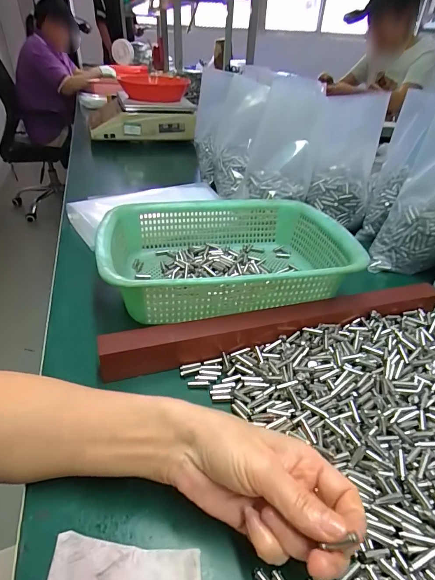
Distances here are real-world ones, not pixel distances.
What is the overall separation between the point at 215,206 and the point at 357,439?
35.9 cm

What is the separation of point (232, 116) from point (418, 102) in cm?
33.3

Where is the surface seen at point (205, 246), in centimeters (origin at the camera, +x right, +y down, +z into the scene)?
(-1.8, -6.6, 52.7)

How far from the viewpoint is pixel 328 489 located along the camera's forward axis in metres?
0.203

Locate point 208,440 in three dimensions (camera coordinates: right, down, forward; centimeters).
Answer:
(-0.5, 8.9, 20.3)

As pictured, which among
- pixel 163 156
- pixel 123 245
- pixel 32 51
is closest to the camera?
pixel 123 245

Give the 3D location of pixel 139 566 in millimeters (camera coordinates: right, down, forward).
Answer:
(-48, 168, 207)

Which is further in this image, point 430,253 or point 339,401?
point 430,253

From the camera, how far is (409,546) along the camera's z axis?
8.69 inches

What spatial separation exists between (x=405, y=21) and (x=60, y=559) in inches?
69.66

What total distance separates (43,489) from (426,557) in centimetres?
25.6

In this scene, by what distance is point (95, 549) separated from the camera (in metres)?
0.212

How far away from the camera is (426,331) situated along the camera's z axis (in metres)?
0.387

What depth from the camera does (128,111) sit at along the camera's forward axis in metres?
0.954

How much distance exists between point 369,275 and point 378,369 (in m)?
0.229

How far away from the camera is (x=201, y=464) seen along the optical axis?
205 millimetres

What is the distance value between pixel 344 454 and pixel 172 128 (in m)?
0.983

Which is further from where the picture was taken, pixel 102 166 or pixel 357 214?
pixel 102 166

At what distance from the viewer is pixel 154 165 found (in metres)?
1.044

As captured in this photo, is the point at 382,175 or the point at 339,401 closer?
the point at 339,401

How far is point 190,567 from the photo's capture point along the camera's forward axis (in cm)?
20.9

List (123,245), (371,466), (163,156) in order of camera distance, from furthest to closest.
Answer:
1. (163,156)
2. (123,245)
3. (371,466)

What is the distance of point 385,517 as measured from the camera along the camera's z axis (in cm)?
23.3
